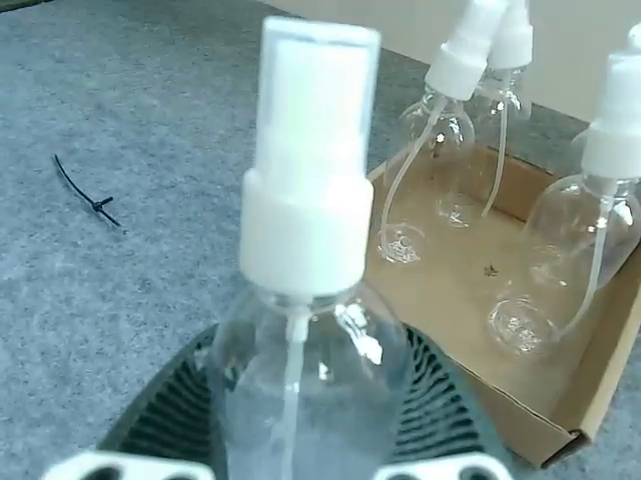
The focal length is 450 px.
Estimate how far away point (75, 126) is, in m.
0.36
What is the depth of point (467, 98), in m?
0.20
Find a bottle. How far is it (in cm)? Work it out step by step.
Pixel: (437, 130)
Edge pixels: (400, 116), (473, 138)
Apparent size = √((473 − 400)² + (138 − 116)²) = 76 px
Actual size ≈ 3.8 cm
Distance = focal length × actual size ÷ apparent size = 450 × 3.8 ÷ 76 = 22.5 cm
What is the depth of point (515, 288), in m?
0.27
